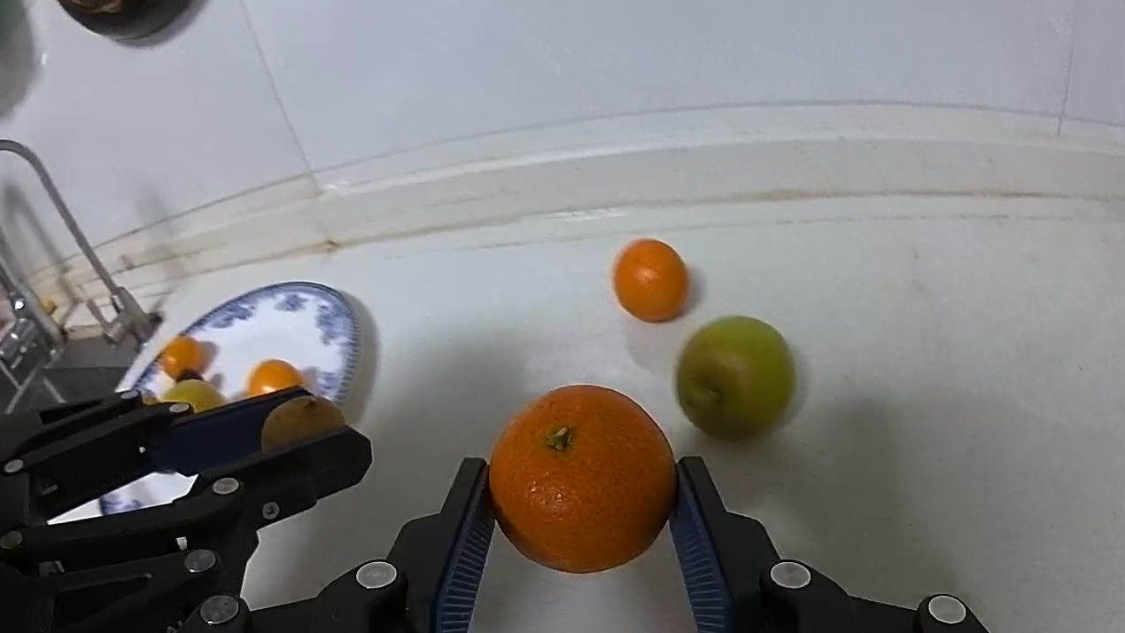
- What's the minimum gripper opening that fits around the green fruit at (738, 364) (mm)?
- roughly 46 mm
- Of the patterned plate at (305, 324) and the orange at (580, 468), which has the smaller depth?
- The orange sits closer.
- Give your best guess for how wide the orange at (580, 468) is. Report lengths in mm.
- I'd estimate 37 mm.
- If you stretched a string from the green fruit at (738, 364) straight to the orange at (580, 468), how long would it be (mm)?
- Estimated: 111 mm.
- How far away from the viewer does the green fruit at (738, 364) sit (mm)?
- About 194 mm from the camera.
